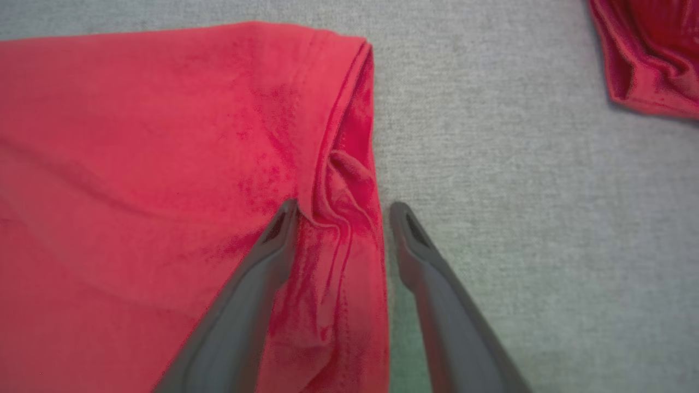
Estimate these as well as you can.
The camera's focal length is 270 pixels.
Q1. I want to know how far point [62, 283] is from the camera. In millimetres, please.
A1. Approx. 95 mm

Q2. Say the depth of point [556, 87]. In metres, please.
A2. Approx. 0.105 m

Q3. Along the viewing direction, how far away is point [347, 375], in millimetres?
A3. Approx. 90 mm

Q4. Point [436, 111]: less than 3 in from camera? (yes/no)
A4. No

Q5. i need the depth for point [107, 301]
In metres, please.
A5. Approx. 0.094 m

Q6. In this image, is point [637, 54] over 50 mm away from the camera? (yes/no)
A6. Yes

